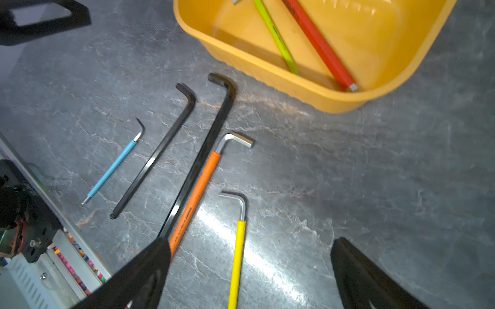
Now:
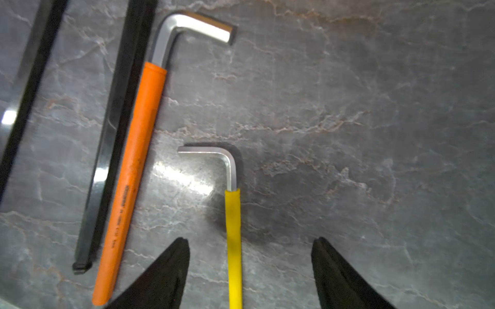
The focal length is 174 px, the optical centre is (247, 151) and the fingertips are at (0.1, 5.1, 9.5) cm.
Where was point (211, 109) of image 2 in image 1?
[238, 176]
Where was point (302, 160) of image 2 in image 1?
[281, 211]
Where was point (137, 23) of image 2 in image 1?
[214, 131]
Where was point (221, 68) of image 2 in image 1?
[245, 157]
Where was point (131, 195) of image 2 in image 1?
[191, 213]
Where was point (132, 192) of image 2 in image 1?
[192, 211]
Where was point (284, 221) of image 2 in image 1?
[268, 246]
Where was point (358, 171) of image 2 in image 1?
[312, 223]
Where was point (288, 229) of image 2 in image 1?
[270, 251]
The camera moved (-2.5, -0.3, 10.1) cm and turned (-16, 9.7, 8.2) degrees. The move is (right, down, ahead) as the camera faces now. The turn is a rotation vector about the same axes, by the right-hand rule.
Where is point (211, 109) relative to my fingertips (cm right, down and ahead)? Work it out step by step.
In image 1: (238, 176)
Lens distortion: small, but non-square pixels can throw off triangulation
Depth: about 10.6 cm
Right of the camera: about -2.2 cm
Down from the camera: about -2.4 cm
From the fingertips = (right, down, depth) - fingertips = (-2.2, -2.4, 10.6) - (0.1, 5.1, 9.5) = (-2.3, -7.5, 1.1) cm
Is that point where the fingertips would close? no
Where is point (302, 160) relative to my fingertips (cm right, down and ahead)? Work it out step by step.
In image 1: (281, 211)
Lens distortion: small
With the camera's turn undone = (281, 211) rotated by (16, -9.7, -8.2) degrees = (254, 157)
Parallax in x = 254 - 302 = -48 px
Pixels from centre = 254 - 247 = 7 px
Depth = (focal length * move right - pixels from centre * move ahead) / parallax = (174 * (-2.5) - 7 * 10.1) / (-48) = (-435 - 70.7) / (-48) = -505.7 / (-48) = 10.5 cm
Right of the camera = (x - centre x) * depth / focal length = (302 - 247) * 10.5 / 174 = 3.3 cm
Down from the camera = (y - centre y) * depth / focal length = (160 - 151) * 10.5 / 174 = 0.5 cm
From the fingertips = (right, down, depth) - fingertips = (3.3, 0.5, 10.5) - (0.1, 5.1, 9.5) = (3.2, -4.6, 1.0) cm
Is that point where the fingertips would close? no
